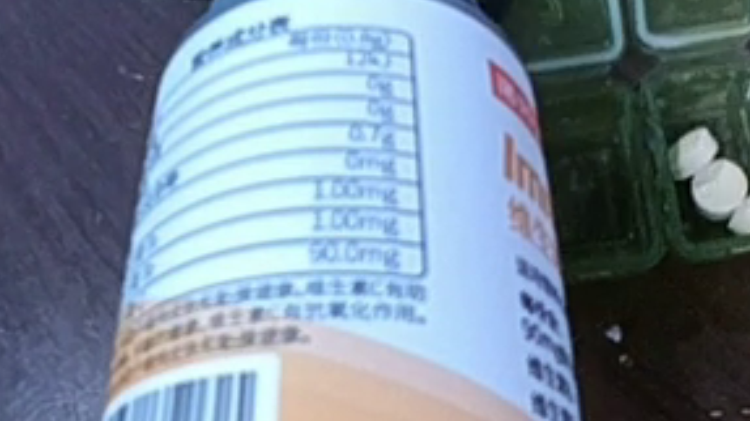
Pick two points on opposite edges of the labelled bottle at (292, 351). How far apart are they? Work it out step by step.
True span: about 4.5 cm
Edge pixels: (116, 351), (568, 351)
Span in pixels = 568 - 116 = 452 px
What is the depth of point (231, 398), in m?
0.072
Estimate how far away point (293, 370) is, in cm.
7.2
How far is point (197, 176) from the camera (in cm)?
9.0
